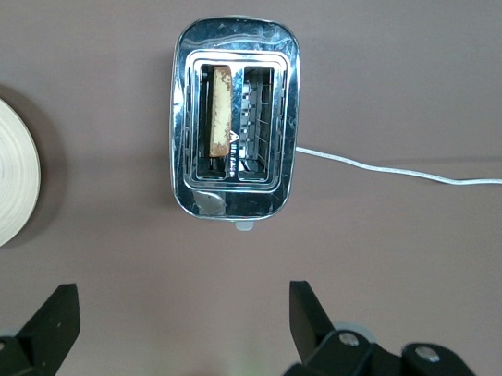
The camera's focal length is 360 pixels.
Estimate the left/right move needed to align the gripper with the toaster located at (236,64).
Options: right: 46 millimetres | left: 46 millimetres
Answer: right: 46 millimetres
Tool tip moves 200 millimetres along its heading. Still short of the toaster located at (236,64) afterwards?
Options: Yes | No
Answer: Yes
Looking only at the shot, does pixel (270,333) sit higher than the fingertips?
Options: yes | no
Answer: no
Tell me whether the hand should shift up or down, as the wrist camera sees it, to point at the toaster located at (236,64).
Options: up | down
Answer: up
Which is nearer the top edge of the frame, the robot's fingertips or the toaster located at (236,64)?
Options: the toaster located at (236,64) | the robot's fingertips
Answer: the toaster located at (236,64)
